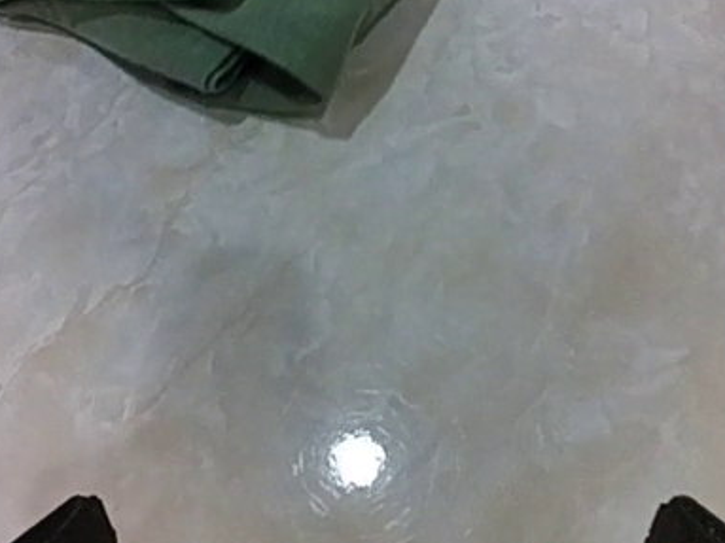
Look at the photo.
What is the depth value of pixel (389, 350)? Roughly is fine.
174mm
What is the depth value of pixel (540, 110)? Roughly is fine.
199mm
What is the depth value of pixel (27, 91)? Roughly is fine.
249mm
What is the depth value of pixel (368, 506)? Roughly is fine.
157mm
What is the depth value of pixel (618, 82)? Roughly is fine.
200mm
